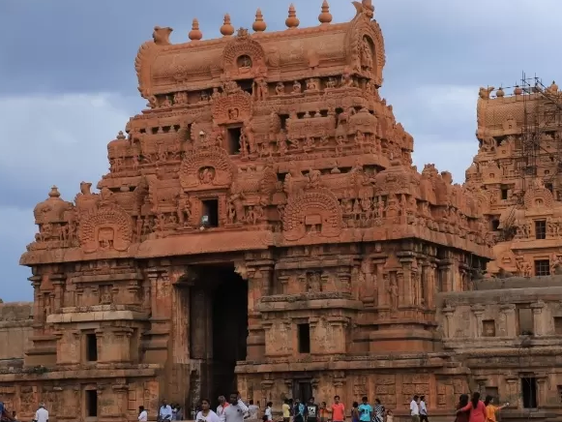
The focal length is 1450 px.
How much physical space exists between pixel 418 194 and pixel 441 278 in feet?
15.0

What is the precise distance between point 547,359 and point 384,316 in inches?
269

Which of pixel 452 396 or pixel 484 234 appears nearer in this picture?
pixel 452 396

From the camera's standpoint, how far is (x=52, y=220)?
219ft

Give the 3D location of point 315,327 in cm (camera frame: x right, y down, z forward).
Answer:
(138, 463, 5738)

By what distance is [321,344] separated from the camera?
57.1 meters

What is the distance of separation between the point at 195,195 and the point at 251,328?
672cm

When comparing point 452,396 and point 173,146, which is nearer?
point 452,396

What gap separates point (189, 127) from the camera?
6757cm

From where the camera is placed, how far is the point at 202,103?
68.0 meters

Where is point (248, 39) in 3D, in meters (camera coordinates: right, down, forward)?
(-1.51, -7.90, 66.81)

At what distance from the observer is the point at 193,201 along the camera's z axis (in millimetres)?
63249

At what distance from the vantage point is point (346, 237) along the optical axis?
59.3 meters

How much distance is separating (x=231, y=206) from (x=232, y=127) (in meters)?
5.48

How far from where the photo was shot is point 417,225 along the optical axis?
5860cm

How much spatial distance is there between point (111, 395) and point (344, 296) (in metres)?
10.8

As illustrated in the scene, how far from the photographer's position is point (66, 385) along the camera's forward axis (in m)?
61.2

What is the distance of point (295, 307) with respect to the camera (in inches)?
2271

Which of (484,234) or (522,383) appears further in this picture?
(484,234)

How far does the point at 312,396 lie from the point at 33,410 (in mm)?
12743

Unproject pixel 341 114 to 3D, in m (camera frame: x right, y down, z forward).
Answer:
(2.67, -4.21, 63.44)
